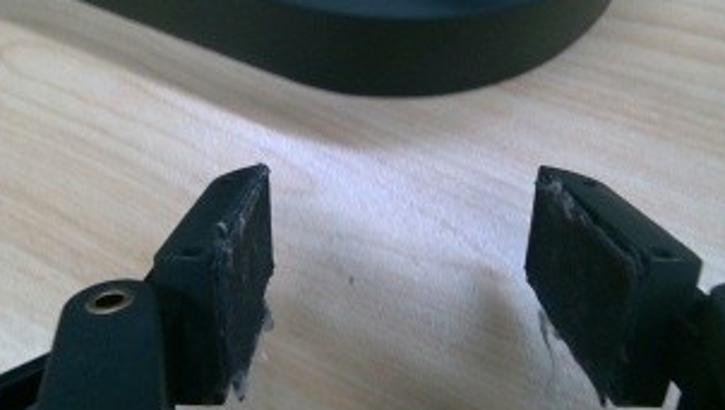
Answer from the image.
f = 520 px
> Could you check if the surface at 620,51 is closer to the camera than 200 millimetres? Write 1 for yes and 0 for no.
1
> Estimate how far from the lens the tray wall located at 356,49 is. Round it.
Somewhere near 12 centimetres.
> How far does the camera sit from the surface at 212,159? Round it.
13 centimetres from the camera.
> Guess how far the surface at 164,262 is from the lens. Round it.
About 7 centimetres.
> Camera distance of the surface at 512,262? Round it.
Depth: 12 centimetres.
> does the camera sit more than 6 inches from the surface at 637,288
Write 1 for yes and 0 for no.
0
